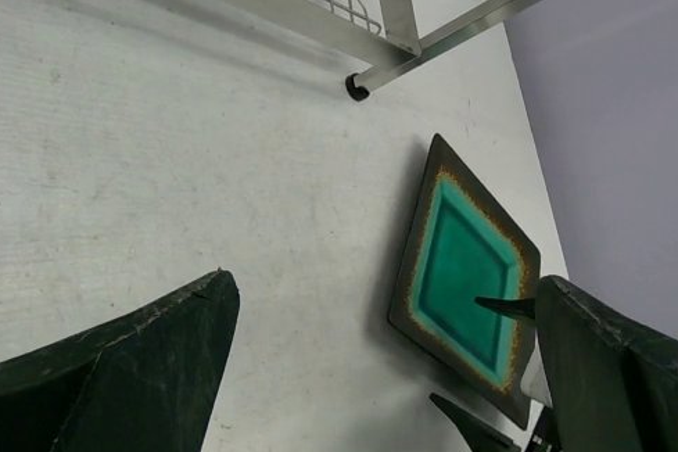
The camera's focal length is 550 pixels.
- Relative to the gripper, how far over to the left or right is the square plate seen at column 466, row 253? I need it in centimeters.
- right 6.5 centimeters
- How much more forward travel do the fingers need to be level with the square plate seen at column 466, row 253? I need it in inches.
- 9.0 inches
